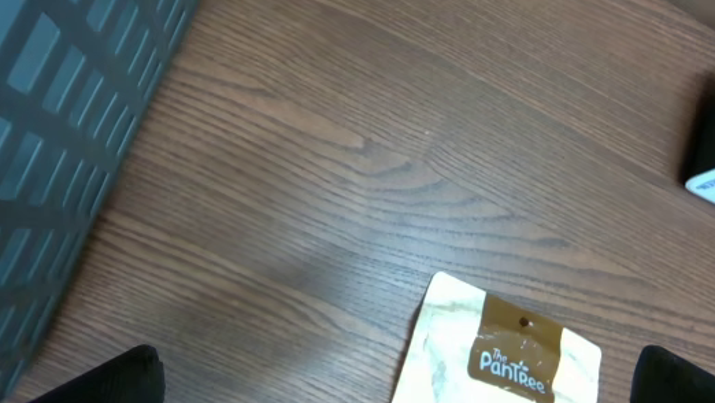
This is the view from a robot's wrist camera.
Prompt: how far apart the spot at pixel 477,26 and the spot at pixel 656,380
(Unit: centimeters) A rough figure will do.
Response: ~34 cm.

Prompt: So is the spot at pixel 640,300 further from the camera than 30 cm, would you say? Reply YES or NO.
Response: YES.

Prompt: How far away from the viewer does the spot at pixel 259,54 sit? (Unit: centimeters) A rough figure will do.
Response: ~34 cm.

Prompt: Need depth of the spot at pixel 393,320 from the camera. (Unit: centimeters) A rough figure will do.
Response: ~33 cm.

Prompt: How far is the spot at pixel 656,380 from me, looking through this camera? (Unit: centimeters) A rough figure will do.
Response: ~8 cm.

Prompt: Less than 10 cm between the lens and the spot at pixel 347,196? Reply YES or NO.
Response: NO.

